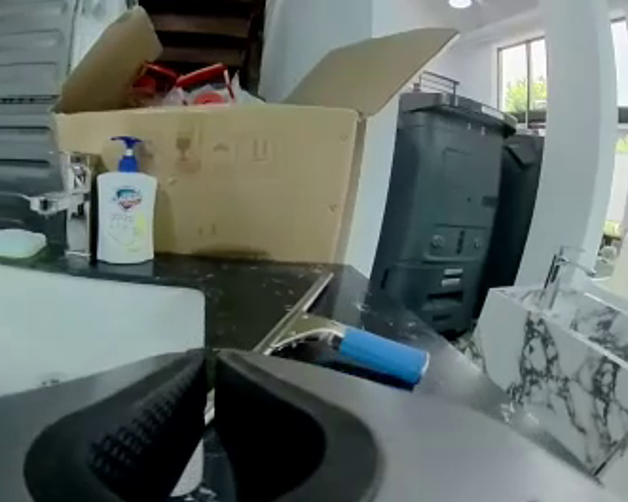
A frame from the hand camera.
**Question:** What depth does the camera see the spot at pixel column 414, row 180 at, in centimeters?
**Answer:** 99.1 cm

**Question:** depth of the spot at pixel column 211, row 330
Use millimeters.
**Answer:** 306 mm

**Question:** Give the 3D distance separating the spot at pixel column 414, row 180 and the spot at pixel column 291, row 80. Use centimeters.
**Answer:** 83.4 cm

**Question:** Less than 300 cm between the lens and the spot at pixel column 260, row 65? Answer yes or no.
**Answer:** yes

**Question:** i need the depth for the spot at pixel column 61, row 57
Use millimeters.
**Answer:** 430 mm

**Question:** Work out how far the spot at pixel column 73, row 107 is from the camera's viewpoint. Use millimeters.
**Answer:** 379 mm

